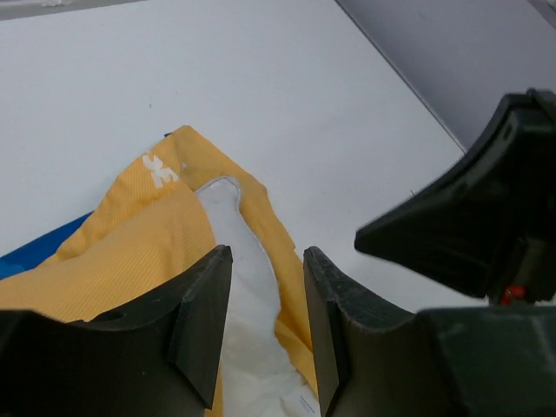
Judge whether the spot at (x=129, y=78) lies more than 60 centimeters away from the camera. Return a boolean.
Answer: false
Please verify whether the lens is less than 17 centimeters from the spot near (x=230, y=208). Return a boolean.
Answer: false
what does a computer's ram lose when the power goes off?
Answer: its stored data
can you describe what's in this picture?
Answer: some crumpled yellow, white and blue fabric lies on a pale surface, with black gripper fingers in front of it.
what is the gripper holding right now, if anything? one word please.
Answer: nothing
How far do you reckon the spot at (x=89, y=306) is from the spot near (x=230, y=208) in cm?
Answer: roughly 12.1 centimeters
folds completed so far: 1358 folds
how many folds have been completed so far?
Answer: 1358 folds have been completed so far.
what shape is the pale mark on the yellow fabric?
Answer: it's shaped roughly like a small flower.
